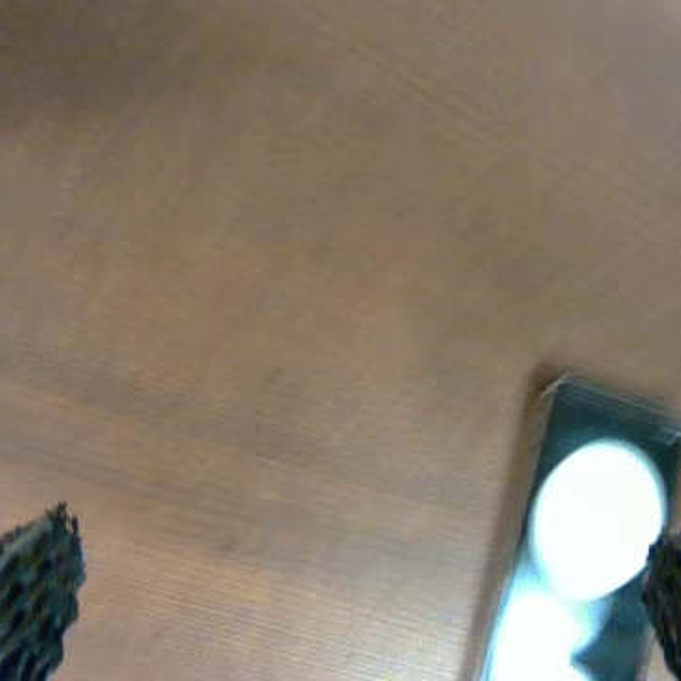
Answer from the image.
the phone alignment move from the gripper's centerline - right 2.8 inches, down 5.1 inches
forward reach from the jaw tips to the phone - 3.7 inches
